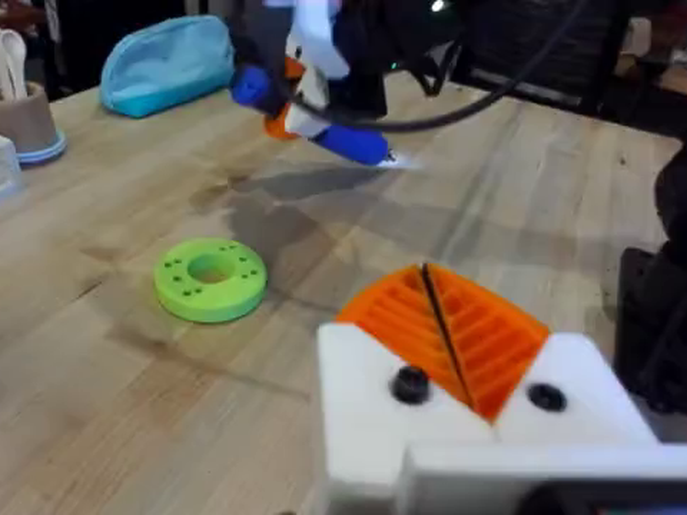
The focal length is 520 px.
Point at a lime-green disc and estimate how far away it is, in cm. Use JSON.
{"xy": [208, 272], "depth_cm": 43.4}
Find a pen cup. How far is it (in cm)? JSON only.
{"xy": [20, 116], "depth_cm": 52.6}
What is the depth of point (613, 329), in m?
0.432
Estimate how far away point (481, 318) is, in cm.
14.0
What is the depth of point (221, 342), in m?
0.381
